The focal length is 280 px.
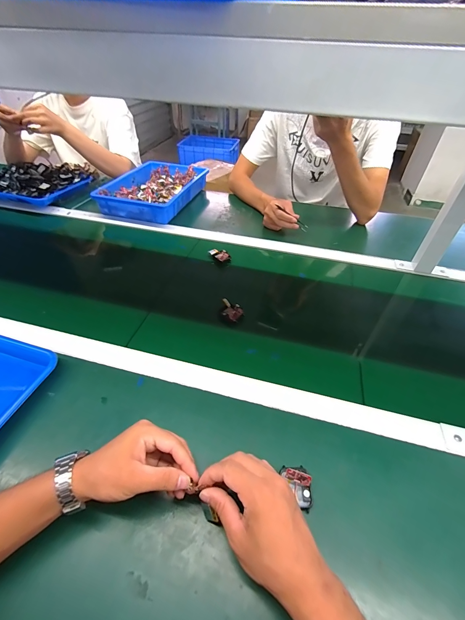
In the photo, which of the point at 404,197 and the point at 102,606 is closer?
the point at 102,606

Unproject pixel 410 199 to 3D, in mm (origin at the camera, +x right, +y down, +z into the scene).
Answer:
(1422, -883, 2232)

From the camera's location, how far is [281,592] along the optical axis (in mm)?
230

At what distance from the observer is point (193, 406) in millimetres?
427

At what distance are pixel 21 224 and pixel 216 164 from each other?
181.9 cm

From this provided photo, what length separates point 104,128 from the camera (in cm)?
99.0

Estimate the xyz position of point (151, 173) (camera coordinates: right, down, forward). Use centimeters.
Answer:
(-27.8, -46.9, 96.7)

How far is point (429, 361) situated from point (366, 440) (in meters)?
0.531

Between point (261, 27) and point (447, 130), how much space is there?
95.23 inches

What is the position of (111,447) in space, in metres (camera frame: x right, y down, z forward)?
(-0.131, 0.148, 0.302)

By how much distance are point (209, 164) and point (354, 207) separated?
6.224 feet

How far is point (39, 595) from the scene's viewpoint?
0.273 metres

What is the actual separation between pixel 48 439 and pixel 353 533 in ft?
1.317

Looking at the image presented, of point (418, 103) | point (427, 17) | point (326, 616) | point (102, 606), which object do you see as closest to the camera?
point (427, 17)

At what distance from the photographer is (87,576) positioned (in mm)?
285

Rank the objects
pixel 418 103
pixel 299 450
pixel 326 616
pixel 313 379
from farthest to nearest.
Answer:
pixel 313 379 → pixel 299 450 → pixel 326 616 → pixel 418 103

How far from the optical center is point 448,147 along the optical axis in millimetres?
1893

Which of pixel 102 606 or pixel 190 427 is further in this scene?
pixel 190 427

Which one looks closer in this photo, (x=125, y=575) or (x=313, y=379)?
(x=125, y=575)

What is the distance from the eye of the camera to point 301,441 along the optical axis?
1.268 ft

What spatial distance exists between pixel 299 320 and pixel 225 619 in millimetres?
1128

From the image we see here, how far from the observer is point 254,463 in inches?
11.29

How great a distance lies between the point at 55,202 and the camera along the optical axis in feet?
2.818
